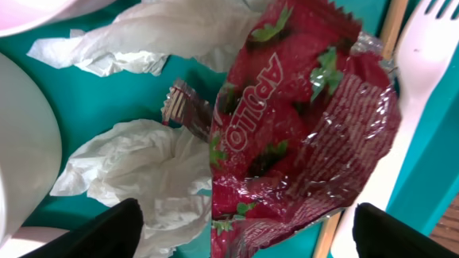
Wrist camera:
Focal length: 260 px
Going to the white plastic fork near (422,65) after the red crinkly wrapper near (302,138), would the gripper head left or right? Right.
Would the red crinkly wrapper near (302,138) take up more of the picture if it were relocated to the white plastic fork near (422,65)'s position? No.
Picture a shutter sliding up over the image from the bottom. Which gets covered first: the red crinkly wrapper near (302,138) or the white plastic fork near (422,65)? The red crinkly wrapper.
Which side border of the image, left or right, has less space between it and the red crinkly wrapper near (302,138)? Right.
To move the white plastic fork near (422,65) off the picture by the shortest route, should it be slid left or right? Right.
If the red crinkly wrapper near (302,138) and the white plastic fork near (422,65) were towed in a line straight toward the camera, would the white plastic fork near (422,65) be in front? No.
